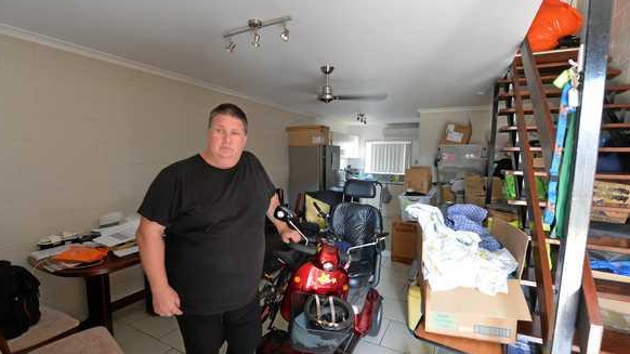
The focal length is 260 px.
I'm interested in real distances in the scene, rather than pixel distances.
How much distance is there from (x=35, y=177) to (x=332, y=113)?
4357 millimetres

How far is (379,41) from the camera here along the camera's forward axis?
196cm

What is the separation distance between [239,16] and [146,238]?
55.3 inches

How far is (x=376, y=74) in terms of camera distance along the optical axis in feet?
9.02

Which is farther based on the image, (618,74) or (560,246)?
(618,74)

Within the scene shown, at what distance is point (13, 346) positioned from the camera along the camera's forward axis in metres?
1.41

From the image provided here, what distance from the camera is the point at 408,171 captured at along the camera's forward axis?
13.7 feet

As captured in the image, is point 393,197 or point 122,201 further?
point 393,197

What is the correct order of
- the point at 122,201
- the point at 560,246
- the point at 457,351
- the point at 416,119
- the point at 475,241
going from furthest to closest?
the point at 416,119 > the point at 122,201 > the point at 475,241 > the point at 457,351 > the point at 560,246

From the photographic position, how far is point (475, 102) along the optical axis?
395 cm

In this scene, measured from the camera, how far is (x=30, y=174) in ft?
6.58

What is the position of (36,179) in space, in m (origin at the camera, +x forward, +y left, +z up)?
(2.03, 2.09, -0.01)

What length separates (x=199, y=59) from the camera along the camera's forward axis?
2400 mm

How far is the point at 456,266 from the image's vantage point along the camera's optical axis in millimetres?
1310

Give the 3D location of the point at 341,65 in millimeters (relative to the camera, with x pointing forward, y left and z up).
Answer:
(2498, -260, 1078)

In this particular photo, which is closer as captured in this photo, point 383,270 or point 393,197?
point 383,270

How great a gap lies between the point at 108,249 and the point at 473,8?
2.87 m

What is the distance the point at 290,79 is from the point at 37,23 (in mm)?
1987

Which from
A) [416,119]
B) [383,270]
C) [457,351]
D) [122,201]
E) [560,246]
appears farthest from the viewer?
[416,119]

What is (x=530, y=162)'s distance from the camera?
1427 mm

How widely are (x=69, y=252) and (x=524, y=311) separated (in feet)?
8.55

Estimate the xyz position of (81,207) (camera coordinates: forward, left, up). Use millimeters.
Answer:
(2264, 1959, -252)

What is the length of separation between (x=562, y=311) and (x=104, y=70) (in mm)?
3366
